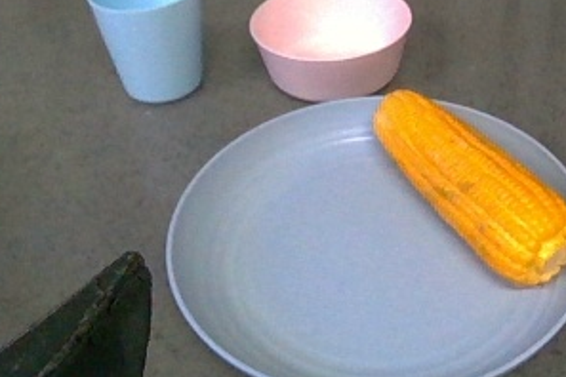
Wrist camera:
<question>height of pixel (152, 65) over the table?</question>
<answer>roughly 0.035 m</answer>
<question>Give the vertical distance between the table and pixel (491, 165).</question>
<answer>roughly 0.051 m</answer>
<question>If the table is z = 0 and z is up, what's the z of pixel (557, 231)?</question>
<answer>roughly 0.043 m</answer>
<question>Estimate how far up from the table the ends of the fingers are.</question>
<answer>roughly 0.232 m</answer>
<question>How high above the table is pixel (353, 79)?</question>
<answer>roughly 0.022 m</answer>
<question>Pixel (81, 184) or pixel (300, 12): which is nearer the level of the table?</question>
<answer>pixel (81, 184)</answer>
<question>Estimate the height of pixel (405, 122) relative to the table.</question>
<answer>roughly 0.044 m</answer>
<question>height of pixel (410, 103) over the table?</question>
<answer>roughly 0.047 m</answer>
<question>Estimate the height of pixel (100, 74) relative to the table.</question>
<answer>roughly 0.000 m</answer>
